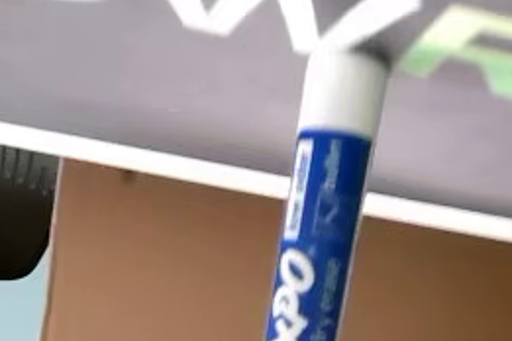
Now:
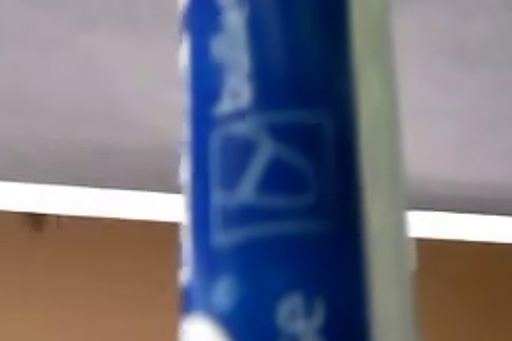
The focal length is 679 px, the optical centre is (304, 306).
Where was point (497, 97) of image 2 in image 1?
[496, 153]
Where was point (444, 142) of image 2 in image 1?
[463, 170]
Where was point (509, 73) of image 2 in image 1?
[501, 144]
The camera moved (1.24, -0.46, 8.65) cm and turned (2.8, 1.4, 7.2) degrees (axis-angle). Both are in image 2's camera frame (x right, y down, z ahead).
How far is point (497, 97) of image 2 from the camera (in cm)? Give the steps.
Same point in image 1: (496, 153)
Lens distortion: small
Without the rotation = (496, 153) rotated by (-2.8, -1.4, -7.2) degrees = (458, 167)
Shift in y = 167 - 97 = 70 px
Pixels from centre = 167 - 306 = -139 px
Depth = (focal length * move down - pixels from centre * move ahead) / shift = (679 * (-0.46) - (-139) * 8.65) / 70 = (-312.34 - (-1202.35)) / 70 = 890.01 / 70 = 12.7 cm
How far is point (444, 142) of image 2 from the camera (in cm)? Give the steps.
Same point in image 1: (463, 170)
Lens distortion: small
Without the rotation = (463, 170) rotated by (-2.8, -1.4, -7.2) degrees = (428, 187)
Shift in y = 187 - 142 = 45 px
Pixels from centre = 187 - 306 = -119 px
Depth = (focal length * move down - pixels from centre * move ahead) / shift = (679 * (-0.46) - (-119) * 8.65) / 45 = (-312.34 - (-1029.35)) / 45 = 717.01 / 45 = 15.9 cm
